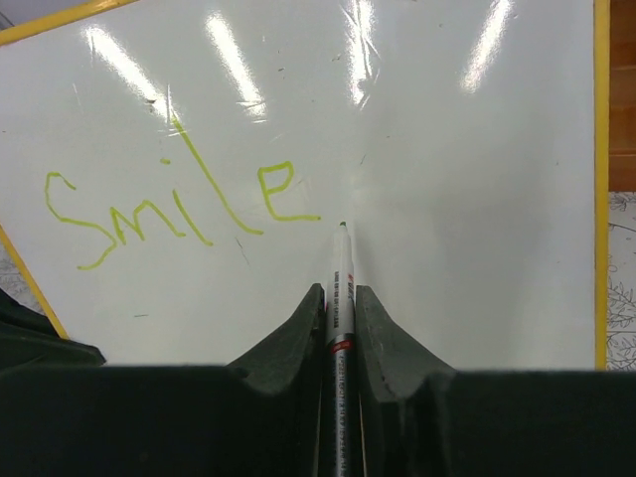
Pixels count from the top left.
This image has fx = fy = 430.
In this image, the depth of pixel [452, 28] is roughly 7.1 in.
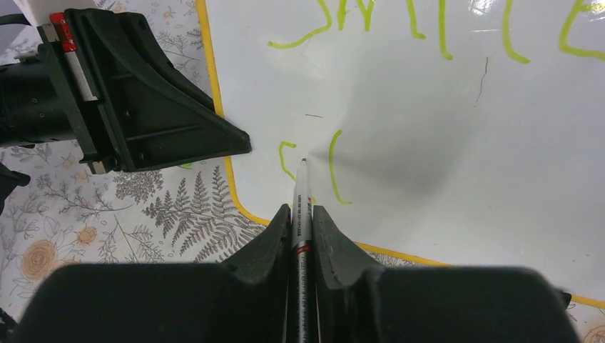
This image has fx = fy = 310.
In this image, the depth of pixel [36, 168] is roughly 13.8 in.
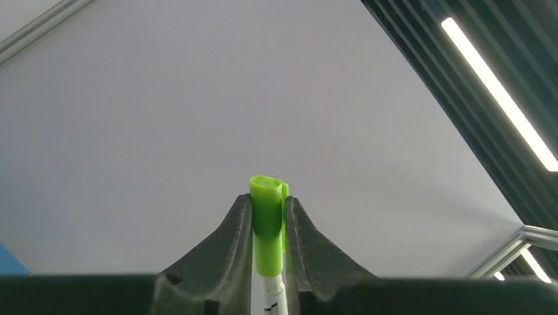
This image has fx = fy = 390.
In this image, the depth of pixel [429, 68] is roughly 109.7 in.
